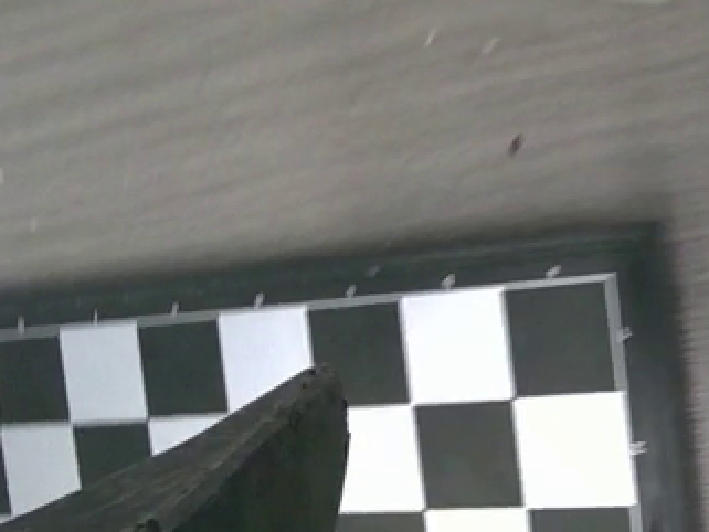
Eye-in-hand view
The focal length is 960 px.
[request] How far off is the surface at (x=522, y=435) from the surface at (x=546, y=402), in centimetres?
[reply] 1.4 cm
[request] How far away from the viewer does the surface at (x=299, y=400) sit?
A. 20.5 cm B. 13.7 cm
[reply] B. 13.7 cm
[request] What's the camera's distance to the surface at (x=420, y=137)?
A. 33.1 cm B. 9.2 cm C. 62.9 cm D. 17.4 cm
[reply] A. 33.1 cm
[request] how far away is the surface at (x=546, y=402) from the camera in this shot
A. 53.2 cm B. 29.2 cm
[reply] B. 29.2 cm
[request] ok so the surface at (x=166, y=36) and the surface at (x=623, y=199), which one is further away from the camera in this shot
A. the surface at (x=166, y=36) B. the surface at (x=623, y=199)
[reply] A. the surface at (x=166, y=36)
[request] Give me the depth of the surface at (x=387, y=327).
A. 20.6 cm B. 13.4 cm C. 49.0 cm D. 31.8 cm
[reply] D. 31.8 cm
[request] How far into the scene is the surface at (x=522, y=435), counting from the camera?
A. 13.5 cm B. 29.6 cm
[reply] B. 29.6 cm
